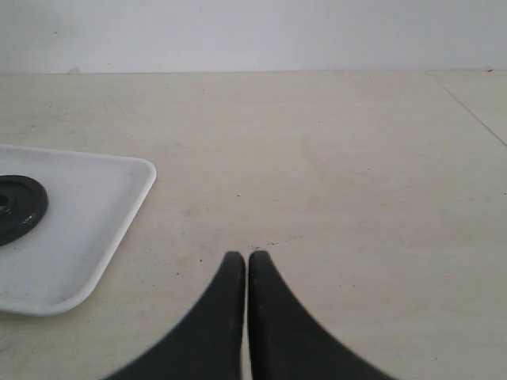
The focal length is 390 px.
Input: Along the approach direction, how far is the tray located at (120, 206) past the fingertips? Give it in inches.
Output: Estimated 10 inches.
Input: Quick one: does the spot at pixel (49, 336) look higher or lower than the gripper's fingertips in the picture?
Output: The spot at pixel (49, 336) is lower in the picture.
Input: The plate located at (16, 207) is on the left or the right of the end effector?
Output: left
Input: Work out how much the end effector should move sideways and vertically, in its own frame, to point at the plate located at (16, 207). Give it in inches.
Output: You'd move 8 inches left and 3 inches down.
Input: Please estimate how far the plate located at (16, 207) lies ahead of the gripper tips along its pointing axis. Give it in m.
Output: Approximately 0.22 meters.
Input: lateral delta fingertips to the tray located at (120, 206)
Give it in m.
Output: My estimate is 0.13 meters left.
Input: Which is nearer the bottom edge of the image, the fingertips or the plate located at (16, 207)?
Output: The fingertips are nearer the bottom of the image than the plate located at (16, 207).
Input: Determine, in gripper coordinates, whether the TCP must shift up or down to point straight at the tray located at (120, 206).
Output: It's down in the gripper's frame.
